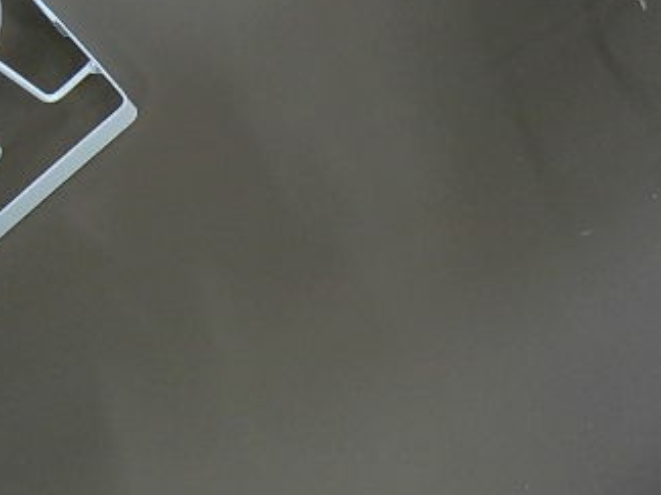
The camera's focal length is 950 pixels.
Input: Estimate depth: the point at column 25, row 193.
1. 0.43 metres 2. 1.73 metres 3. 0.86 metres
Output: 1
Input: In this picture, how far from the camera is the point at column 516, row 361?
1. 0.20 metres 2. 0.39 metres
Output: 2
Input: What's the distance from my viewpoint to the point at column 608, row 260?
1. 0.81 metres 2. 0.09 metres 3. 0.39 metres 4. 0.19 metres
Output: 3
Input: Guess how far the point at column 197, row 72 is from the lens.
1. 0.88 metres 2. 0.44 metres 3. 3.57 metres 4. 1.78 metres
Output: 2
